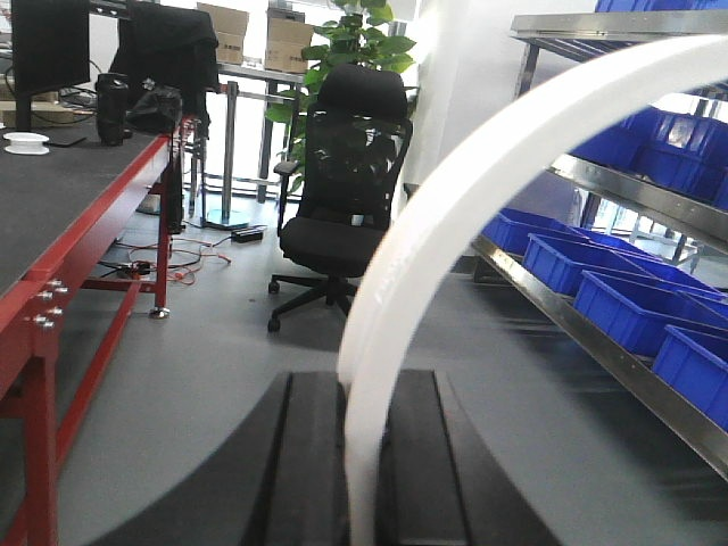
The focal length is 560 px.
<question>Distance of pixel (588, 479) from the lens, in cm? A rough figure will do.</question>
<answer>177 cm.</answer>
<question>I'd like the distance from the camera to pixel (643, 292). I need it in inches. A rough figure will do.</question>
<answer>87 in.</answer>
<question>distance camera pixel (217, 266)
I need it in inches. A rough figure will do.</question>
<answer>111 in.</answer>
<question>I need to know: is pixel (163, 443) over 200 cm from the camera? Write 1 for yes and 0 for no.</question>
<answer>0</answer>
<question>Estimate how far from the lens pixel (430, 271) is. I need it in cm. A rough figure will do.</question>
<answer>8 cm.</answer>
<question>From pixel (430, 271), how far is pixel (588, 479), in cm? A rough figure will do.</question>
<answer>198 cm.</answer>
